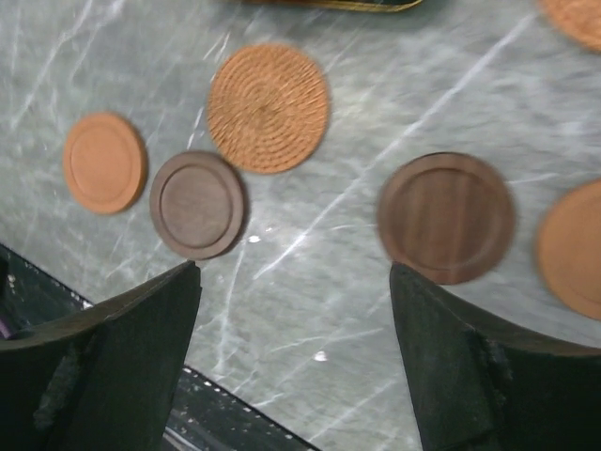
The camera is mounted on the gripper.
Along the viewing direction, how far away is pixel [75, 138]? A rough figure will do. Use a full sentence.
In this image, the depth of pixel [75, 138] is roughly 333 millimeters.
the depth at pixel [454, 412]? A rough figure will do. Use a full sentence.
From where the picture was taken, pixel [454, 412] is about 81 millimeters away.
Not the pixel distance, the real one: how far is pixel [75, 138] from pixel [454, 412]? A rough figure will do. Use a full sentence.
The straight-line distance between pixel [75, 138] and pixel [454, 412] is 370 millimeters.
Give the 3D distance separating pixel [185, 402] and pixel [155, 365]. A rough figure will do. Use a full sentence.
Measured point to point, pixel [185, 402] and pixel [155, 365] are 265 millimeters apart.
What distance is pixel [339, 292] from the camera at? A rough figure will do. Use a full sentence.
Along the camera's viewing axis, pixel [339, 292] is 281 millimeters out.
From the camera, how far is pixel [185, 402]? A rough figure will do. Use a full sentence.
Pixel [185, 402] lies at roughly 331 millimeters from the camera.
